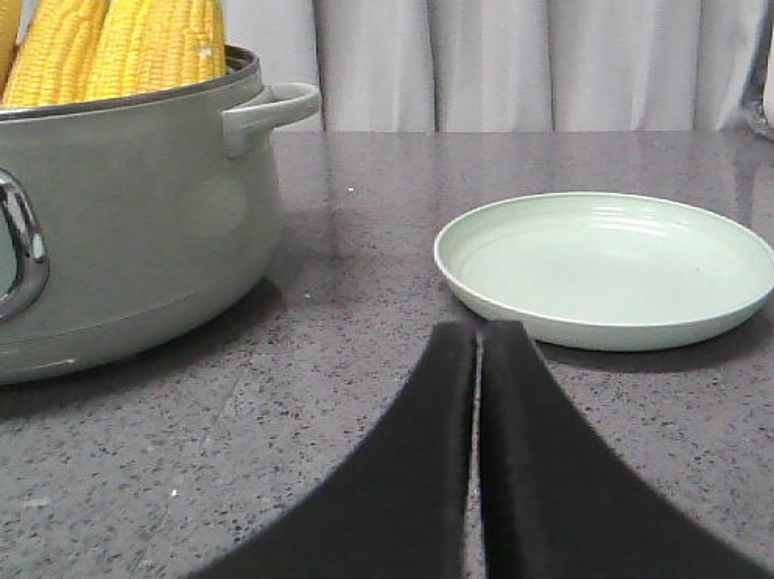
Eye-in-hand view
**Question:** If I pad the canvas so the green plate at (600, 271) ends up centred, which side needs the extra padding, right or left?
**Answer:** right

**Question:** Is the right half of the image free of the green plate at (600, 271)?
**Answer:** no

